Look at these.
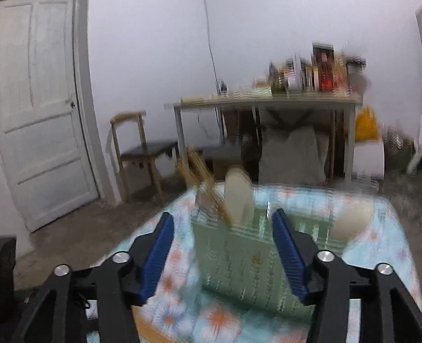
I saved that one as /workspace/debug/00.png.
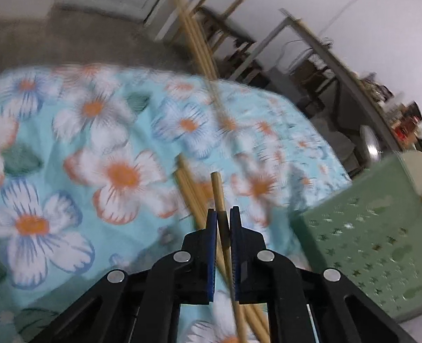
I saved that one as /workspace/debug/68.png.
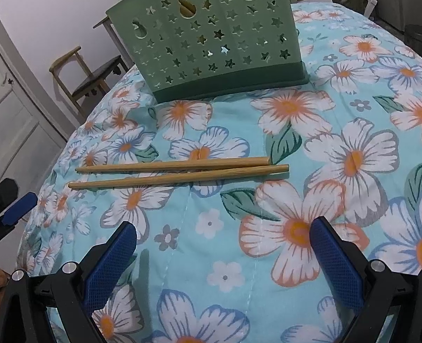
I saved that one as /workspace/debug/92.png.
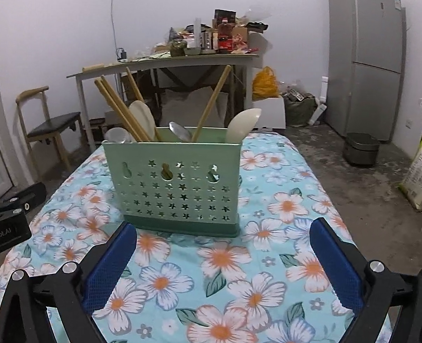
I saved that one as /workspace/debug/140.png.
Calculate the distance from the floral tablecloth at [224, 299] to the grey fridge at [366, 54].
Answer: 203.8 centimetres
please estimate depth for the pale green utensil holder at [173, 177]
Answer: 26.8 centimetres
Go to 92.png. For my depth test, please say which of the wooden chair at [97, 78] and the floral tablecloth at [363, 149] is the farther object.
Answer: The wooden chair
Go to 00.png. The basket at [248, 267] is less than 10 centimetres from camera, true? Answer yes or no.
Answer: No
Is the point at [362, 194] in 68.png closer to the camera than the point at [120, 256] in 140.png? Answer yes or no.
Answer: No
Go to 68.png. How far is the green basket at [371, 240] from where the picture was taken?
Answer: 16.8 centimetres
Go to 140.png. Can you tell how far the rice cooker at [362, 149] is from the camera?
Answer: 125.5 centimetres
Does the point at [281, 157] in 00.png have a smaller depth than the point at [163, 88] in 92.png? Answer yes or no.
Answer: No
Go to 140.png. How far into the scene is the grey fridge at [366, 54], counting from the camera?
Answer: 128.4 centimetres
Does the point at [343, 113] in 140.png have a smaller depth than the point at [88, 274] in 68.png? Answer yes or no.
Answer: No
